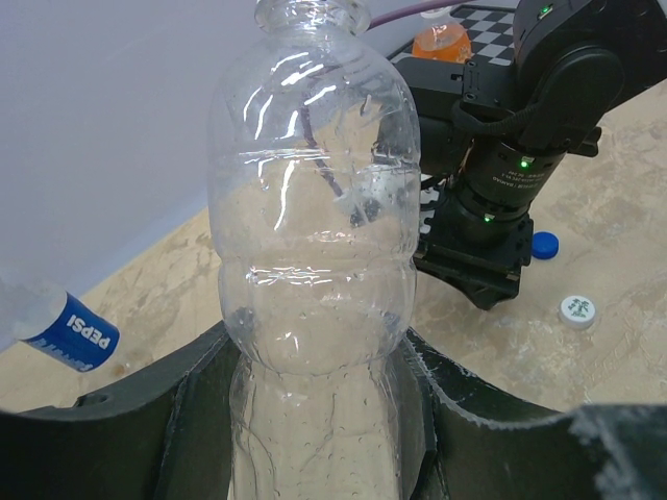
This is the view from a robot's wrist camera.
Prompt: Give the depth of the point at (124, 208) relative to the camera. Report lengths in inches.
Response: It's 24.3 in away.

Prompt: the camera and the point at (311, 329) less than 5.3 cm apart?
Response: no

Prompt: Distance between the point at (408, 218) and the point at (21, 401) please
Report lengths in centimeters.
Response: approx 62.3 cm

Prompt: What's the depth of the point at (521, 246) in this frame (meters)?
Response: The camera is 0.337 m from the point at (521, 246).

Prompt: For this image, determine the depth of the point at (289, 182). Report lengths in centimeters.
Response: 8.9 cm, roughly.

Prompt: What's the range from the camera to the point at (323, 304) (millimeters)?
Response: Depth: 90 mm.

